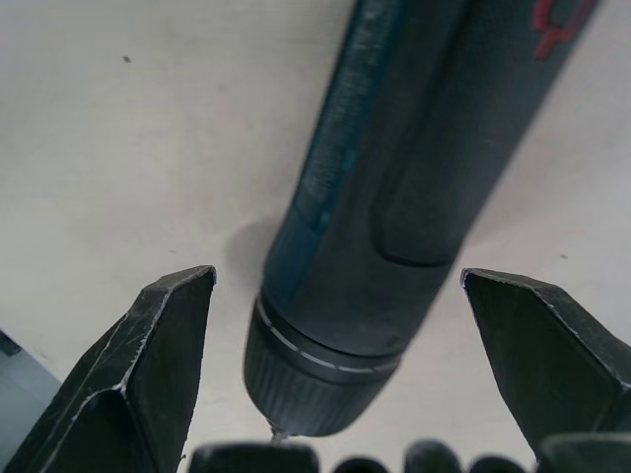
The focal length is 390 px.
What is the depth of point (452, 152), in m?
0.065
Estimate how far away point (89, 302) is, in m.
0.125
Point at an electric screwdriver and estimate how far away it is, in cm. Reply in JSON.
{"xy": [439, 86], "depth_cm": 6.0}
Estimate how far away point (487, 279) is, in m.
0.090
